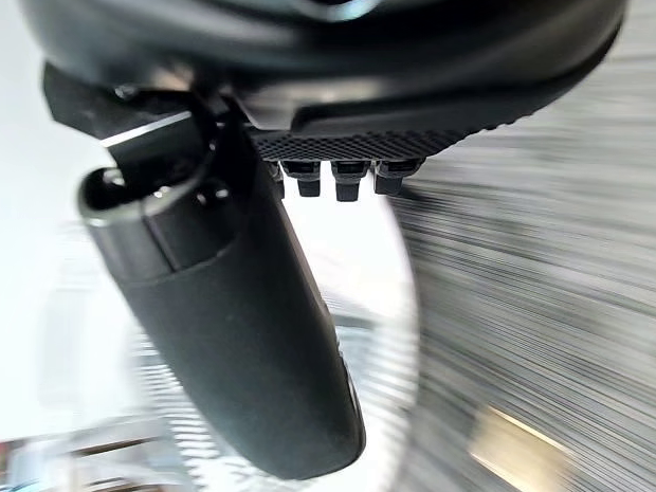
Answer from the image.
depth at the point at (386, 90) (centimetres)	5.5
spatial distance the point at (386, 90) to the point at (364, 123) (centimetres)	1.0
depth of the point at (176, 353) (centimetres)	6.1
